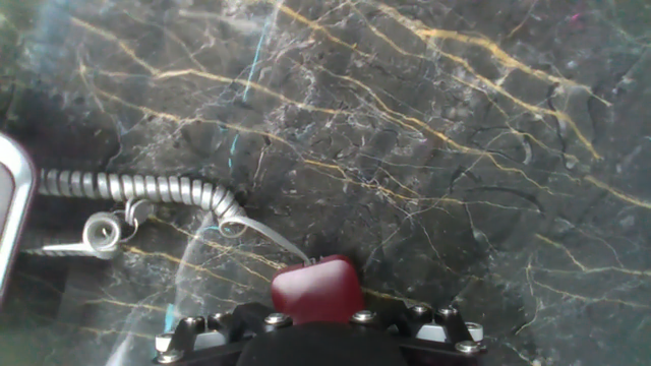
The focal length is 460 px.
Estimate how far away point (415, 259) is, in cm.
26.0
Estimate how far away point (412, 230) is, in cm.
25.2
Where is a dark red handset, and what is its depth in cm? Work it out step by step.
Pixel: (315, 290)
Opposite edges: (275, 305), (359, 283)
Apparent size = √((359 - 275)² + (305 - 283)²) = 87 px
Real size ≈ 4.6 cm
Distance = focal length × real size / apparent size = 460 × 4.6 / 87 = 24.3 cm
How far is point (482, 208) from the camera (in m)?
0.247
